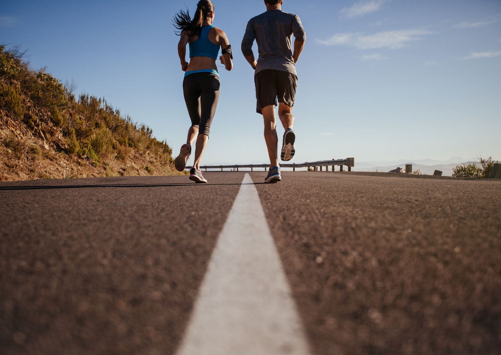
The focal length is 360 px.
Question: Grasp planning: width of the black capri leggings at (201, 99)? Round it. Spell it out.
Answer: thirty-two centimetres

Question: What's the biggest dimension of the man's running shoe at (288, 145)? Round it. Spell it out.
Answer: twenty-nine centimetres

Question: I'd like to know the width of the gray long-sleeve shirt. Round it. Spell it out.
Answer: fifty-three centimetres

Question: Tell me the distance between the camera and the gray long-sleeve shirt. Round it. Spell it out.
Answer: three hundred twenty-six centimetres

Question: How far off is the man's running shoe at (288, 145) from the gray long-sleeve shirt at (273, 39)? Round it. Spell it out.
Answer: ninety-five centimetres

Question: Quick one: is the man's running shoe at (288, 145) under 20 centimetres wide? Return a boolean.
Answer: true

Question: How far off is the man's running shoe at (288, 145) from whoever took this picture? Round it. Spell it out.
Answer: three hundred twenty-five centimetres

